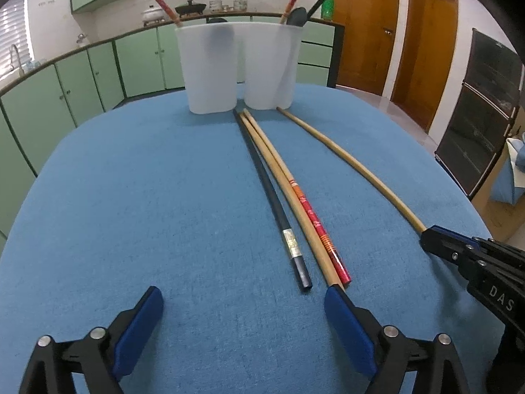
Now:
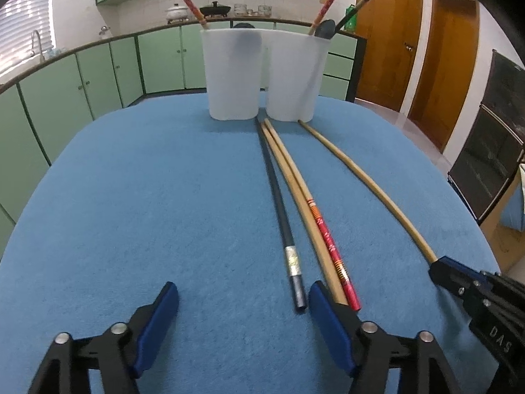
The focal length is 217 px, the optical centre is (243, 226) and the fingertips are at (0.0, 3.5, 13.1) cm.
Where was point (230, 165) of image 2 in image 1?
[212, 156]
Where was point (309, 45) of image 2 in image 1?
[282, 34]
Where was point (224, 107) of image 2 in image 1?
[203, 102]
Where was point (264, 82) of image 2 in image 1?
[242, 75]
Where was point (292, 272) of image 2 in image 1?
[293, 254]
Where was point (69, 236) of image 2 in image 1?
[62, 239]
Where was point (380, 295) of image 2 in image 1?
[370, 267]
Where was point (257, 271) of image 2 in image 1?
[245, 252]
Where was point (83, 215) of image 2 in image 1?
[74, 216]
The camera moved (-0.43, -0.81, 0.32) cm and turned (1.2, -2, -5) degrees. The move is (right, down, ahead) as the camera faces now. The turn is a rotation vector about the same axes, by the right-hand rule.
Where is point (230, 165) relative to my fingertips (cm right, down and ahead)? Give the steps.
Match in image 1: (212, 156)
Lens distortion: small
Without the rotation = (212, 156) rotated by (-1.2, 2, 5) degrees = (226, 159)
Disparity in y = 159 - 165 = -6 px, too small to triangulate
Estimated depth ≈ 19.2 cm
Right of the camera = (x - centre x) * depth / focal length = (230 - 243) * 19.2 / 217 = -1.2 cm
Down from the camera = (y - centre y) * depth / focal length = (165 - 226) * 19.2 / 217 = -5.4 cm
From the fingertips = (right, down, depth) - fingertips = (-1.2, -5.4, 19.2) - (0.0, 3.5, 13.1) = (-1.2, -8.9, 6.1) cm
Between the fingers? no
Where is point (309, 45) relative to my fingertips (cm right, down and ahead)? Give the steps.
Match in image 1: (282, 34)
Lens distortion: too large to triangulate
Estimated depth ≈ 16.7 cm
Right of the camera ≈ 7.2 cm
Down from the camera ≈ -19.9 cm
From the fingertips = (right, down, depth) - fingertips = (7.2, -19.9, 16.7) - (0.0, 3.5, 13.1) = (7.2, -23.4, 3.6) cm
Between the fingers? no
